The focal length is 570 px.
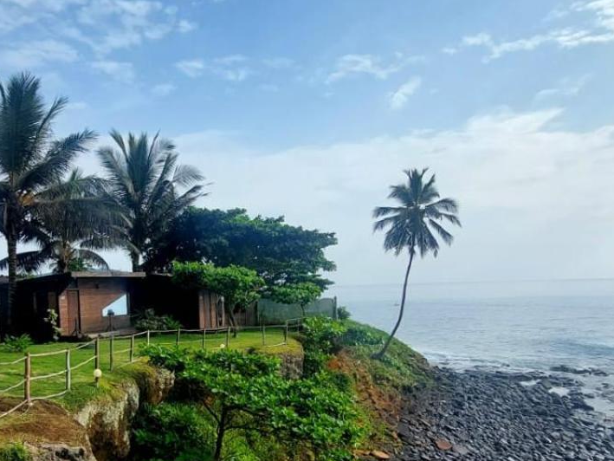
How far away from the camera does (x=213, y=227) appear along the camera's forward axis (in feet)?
99.7

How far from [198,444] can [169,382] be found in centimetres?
225

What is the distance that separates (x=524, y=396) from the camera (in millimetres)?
30815

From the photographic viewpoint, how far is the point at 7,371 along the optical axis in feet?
36.7

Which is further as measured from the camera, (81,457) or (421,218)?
(421,218)

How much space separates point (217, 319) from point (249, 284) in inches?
97.0

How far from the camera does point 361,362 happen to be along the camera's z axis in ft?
88.7

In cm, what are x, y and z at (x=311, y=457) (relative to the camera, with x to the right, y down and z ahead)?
(9, 634, 1525)

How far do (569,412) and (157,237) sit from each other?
22163 mm

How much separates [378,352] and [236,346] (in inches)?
464

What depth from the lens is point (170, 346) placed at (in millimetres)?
14439

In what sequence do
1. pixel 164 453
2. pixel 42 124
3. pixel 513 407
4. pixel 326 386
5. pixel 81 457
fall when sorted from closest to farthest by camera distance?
pixel 81 457, pixel 164 453, pixel 326 386, pixel 42 124, pixel 513 407

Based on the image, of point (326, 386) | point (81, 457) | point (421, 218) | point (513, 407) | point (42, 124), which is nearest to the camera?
point (81, 457)

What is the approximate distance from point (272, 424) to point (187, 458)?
212cm

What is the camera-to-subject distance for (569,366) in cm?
4490

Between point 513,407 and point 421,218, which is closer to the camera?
point 513,407

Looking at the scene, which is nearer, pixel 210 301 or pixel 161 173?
pixel 210 301

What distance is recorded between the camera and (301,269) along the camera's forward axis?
30.2m

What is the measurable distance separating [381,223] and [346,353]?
32.3 ft

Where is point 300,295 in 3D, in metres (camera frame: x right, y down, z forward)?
(-0.54, 3.37, 28.34)

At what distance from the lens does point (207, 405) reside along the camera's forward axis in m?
13.7

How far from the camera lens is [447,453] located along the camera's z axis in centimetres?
1952

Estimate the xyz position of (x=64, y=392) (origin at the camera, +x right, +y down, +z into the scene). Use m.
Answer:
(-4.36, 2.88, 9.27)
